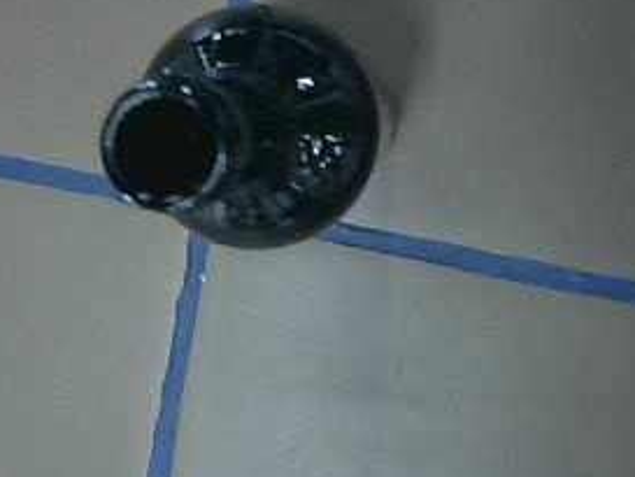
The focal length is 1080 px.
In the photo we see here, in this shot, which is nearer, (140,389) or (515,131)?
(515,131)

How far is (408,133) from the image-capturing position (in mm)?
457

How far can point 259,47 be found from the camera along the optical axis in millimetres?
302

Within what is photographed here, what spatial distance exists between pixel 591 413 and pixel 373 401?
95mm

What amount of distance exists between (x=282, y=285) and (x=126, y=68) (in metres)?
0.12

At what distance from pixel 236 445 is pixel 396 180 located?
13.6cm

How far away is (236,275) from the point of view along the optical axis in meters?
0.47

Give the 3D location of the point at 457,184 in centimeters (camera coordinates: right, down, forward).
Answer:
(6.0, -2.3, 45.7)

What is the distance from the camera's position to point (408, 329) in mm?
468

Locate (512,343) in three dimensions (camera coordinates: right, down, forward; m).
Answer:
(0.084, 0.045, 0.463)

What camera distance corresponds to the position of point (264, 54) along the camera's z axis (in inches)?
11.84

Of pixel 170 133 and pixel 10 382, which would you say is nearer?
pixel 170 133

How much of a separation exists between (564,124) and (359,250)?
10.3 centimetres

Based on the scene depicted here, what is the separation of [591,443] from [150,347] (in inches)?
7.74

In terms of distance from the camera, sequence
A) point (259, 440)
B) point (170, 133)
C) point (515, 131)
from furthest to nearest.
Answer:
1. point (259, 440)
2. point (515, 131)
3. point (170, 133)

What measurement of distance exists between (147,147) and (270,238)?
85mm

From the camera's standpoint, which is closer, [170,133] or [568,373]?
[170,133]

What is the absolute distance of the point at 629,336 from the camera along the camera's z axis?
0.46m

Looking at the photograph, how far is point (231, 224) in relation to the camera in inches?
11.47

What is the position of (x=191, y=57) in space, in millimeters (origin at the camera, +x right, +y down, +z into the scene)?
(-35, -51, 303)

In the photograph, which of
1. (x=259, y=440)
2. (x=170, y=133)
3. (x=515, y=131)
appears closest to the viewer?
(x=170, y=133)

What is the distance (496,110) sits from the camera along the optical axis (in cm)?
45.1

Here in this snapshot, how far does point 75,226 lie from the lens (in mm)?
478
